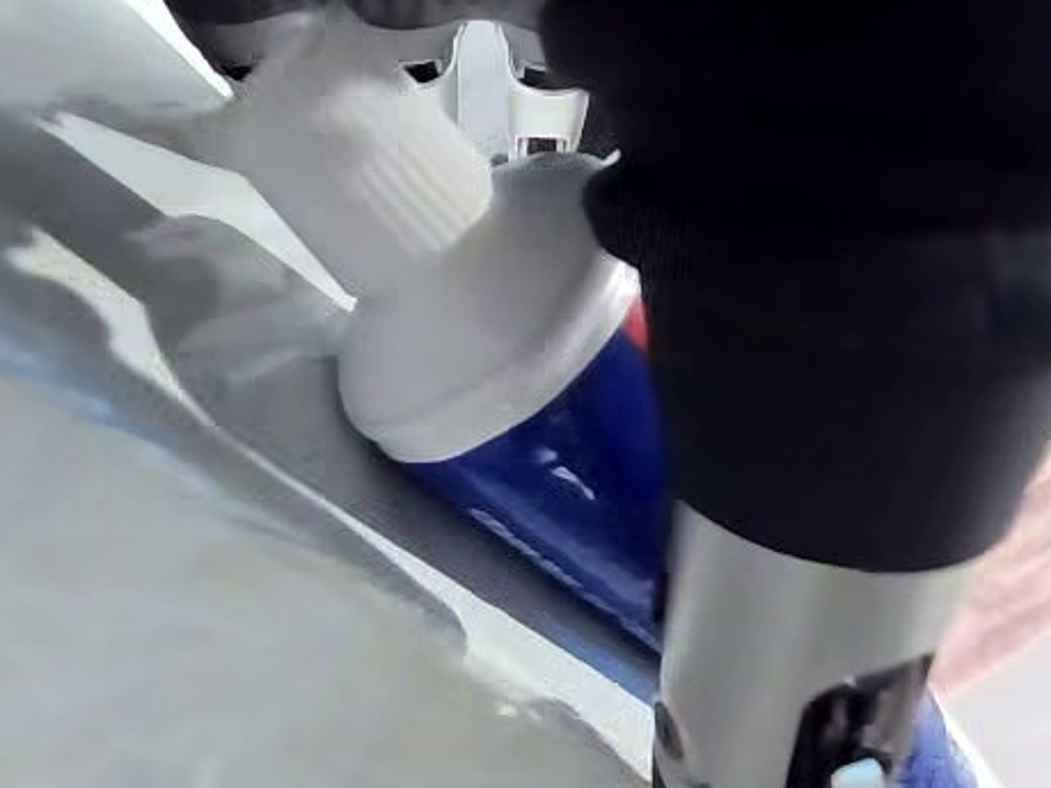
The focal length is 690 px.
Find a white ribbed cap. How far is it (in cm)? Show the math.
Position in the image: (365, 166)
Edge pixels: (264, 60), (445, 248)
Size in pixels = √((445 - 264)² + (248 - 60)²) = 261 px
Real size ≈ 3.1 cm
Depth = focal length × real size / size in pixels = 690 × 3.1 / 261 = 8.2 cm
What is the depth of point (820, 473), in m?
0.055
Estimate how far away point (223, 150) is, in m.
0.091
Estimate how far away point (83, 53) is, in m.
0.103
